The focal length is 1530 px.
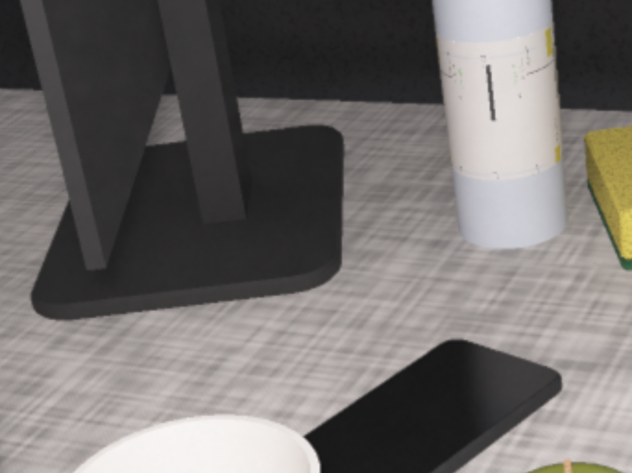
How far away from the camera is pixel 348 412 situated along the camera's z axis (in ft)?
2.208

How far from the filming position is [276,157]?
95.1cm

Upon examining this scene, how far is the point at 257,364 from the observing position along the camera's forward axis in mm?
741

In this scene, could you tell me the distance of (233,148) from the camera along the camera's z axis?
85.9cm

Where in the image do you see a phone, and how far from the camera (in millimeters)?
(420, 433), 650 millimeters

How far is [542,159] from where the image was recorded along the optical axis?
79.6 cm

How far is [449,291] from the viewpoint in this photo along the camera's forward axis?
30.71 inches

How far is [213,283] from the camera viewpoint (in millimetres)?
806

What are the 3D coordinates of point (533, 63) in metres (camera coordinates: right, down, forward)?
(0.109, -0.087, 0.774)

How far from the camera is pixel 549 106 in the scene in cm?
79.0
